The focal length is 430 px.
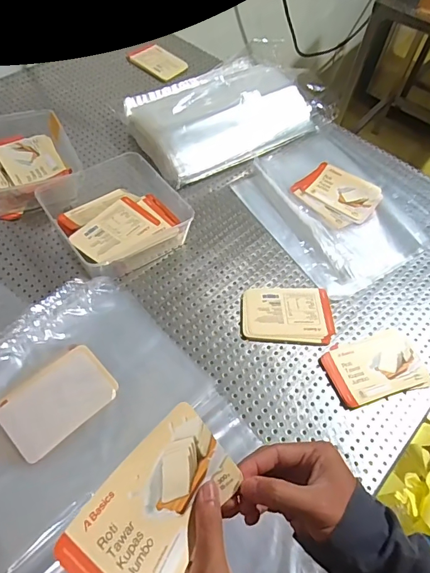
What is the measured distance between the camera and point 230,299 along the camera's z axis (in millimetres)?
687

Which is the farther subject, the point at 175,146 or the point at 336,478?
the point at 175,146

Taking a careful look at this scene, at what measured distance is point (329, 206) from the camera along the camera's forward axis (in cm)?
79.0

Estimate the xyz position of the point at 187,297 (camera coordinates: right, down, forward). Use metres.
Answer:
(-0.043, 0.017, 0.676)

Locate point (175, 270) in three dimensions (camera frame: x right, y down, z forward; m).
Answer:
(-0.065, -0.027, 0.704)

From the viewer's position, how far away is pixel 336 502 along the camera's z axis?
0.316 metres

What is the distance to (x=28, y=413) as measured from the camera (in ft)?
1.773

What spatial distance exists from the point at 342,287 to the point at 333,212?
0.515 ft

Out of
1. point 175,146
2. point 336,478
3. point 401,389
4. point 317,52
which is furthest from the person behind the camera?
point 317,52

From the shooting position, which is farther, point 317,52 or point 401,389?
point 317,52

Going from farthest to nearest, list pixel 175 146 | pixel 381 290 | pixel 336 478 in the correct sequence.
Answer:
pixel 175 146
pixel 381 290
pixel 336 478

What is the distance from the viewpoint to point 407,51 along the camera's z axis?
2035mm

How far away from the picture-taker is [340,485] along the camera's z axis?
328 mm

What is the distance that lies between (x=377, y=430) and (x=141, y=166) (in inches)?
23.01

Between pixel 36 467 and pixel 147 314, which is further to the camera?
pixel 147 314

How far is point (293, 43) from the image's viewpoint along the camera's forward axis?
4.870ft

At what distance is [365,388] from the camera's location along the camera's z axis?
0.596 m

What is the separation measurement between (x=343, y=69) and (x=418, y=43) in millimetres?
404

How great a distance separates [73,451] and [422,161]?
2349 millimetres

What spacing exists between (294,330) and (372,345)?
0.117 metres

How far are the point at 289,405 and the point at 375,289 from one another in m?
0.263

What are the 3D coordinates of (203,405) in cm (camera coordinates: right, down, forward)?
(-1.6, 15.7, 56.7)

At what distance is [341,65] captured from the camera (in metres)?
1.952
